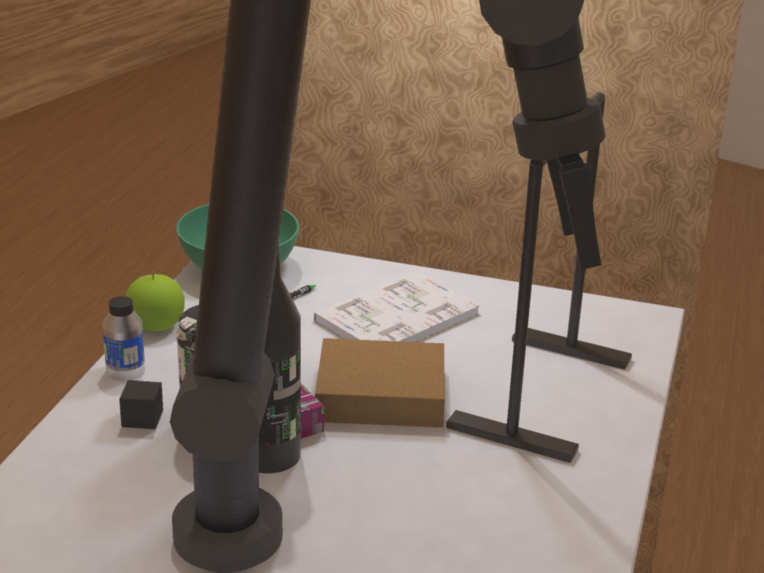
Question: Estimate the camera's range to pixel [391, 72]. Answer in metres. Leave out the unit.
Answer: 2.11

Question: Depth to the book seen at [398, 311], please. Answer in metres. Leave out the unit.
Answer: 1.86

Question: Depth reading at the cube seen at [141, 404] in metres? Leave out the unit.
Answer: 1.61

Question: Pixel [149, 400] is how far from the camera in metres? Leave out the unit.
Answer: 1.60

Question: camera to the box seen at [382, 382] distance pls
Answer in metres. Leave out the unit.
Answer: 1.65

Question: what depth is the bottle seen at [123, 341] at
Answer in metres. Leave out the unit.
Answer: 1.69

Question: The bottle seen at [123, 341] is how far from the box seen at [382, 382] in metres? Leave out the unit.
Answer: 0.33

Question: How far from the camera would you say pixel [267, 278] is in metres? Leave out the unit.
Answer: 1.27

